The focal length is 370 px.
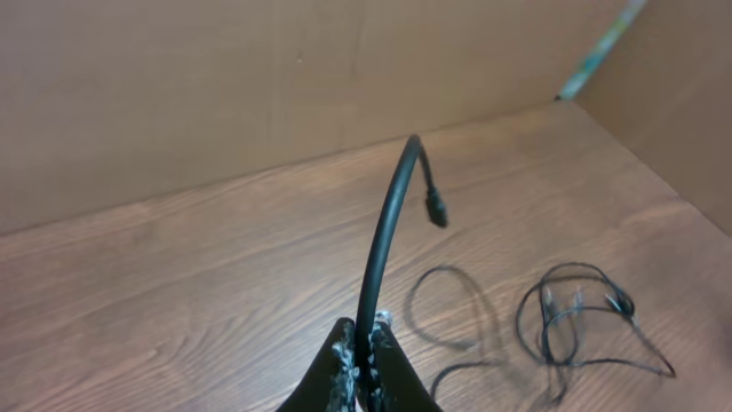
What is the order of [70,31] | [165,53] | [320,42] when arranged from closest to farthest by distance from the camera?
[70,31]
[165,53]
[320,42]

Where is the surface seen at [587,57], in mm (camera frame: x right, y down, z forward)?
(570, -385, 954)

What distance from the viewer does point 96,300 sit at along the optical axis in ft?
1.694

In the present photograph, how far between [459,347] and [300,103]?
472 mm

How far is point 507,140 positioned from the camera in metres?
0.904

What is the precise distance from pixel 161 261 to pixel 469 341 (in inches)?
19.39

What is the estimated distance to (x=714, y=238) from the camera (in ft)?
2.717

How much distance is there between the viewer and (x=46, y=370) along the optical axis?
1.502 ft

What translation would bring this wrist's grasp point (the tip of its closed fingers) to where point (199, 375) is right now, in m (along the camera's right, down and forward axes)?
(-0.219, 0.189, 0.390)

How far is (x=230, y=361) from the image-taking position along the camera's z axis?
1.647 feet

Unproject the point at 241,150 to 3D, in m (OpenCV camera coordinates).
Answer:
(-0.218, -0.098, 0.647)

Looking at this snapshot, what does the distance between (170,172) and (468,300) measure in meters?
0.539

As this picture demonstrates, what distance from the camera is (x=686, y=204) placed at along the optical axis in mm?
883

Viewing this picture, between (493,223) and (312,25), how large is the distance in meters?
0.486

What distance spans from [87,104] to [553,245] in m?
0.796

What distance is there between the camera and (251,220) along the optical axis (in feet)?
2.097

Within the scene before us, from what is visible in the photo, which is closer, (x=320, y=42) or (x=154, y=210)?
(x=320, y=42)

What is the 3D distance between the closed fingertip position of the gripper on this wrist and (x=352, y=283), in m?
0.518

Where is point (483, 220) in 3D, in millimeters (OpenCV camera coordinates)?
(229, 27, 735)

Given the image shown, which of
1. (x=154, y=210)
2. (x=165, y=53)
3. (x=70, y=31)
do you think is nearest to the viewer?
(x=70, y=31)

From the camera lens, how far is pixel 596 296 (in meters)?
0.676

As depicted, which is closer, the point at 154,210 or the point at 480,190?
the point at 154,210

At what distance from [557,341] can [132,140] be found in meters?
0.732

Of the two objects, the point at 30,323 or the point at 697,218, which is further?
the point at 697,218

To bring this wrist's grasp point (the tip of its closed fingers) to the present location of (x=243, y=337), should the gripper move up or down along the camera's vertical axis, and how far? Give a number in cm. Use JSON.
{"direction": "down", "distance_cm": 15.1}

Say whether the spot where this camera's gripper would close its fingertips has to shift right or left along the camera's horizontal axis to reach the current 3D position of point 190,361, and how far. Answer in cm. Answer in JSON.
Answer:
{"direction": "left", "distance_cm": 23.5}

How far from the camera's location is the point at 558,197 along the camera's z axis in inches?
32.08
